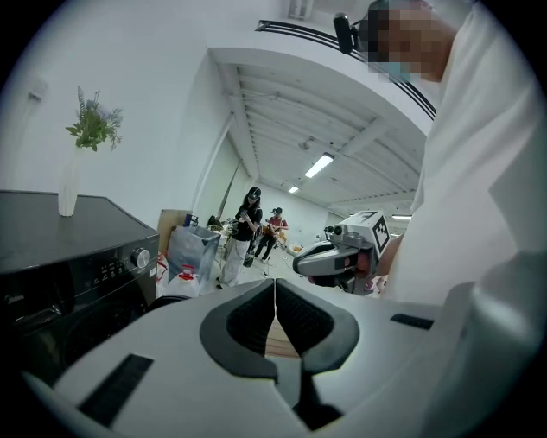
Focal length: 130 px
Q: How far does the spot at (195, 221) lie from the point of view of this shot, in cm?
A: roughly 167.0cm
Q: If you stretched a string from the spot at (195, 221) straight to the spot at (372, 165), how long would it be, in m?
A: roughly 3.133m
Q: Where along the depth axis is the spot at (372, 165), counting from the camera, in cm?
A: roughly 199.0cm
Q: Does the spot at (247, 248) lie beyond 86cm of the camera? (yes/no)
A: yes
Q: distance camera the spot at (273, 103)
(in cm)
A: roughly 151.3cm
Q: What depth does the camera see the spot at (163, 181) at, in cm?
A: roughly 104.3cm
